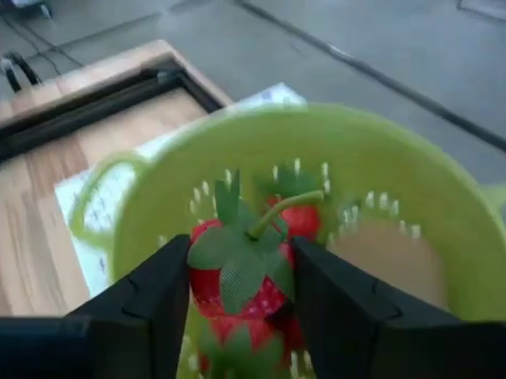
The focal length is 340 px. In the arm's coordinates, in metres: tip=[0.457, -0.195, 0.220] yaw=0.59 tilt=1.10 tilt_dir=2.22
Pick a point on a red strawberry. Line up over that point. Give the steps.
Red strawberry: pixel (238, 276)
Where the gripper would land: (242, 249)
Error right in the picture ≈ -0.002 m
Error up in the picture ≈ -0.013 m
Picture right, in the arm's axes = (cos(yaw), sin(yaw)) = (cos(0.59), sin(0.59)) = (0.831, 0.556)
Picture up, in the arm's axes = (-sin(yaw), cos(yaw)) = (-0.556, 0.831)
Move = error right · picture right + error up · picture up = -0.002 · (0.831, 0.556) + (-0.013) · (-0.556, 0.831) = (0.006, -0.012) m
Target = tip + move = (0.457, -0.195) + (0.006, -0.012) = (0.463, -0.207) m
Distance to move = √(0.006² + (-0.012)²) = 0.013 m
Lined up to begin with (within 0.02 m)? 0.013 < 0.02, so yes
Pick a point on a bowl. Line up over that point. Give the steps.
Bowl: pixel (397, 200)
Where the gripper would land: (242, 249)
Error right in the picture ≈ 0.077 m
Error up in the picture ≈ 0.049 m
Picture right, in the arm's axes = (cos(yaw), sin(yaw)) = (cos(0.59), sin(0.59)) = (0.831, 0.556)
Picture up, in the arm's axes = (-sin(yaw), cos(yaw)) = (-0.556, 0.831)
Move = error right · picture right + error up · picture up = 0.077 · (0.831, 0.556) + 0.049 · (-0.556, 0.831) = (0.037, 0.084) m
Target = tip + move = (0.457, -0.195) + (0.037, 0.084) = (0.494, -0.111) m
Distance to move = √(0.037² + 0.084²) = 0.092 m
Lined up to begin with (within 0.02 m)? 0.092 ≥ 0.02, so no
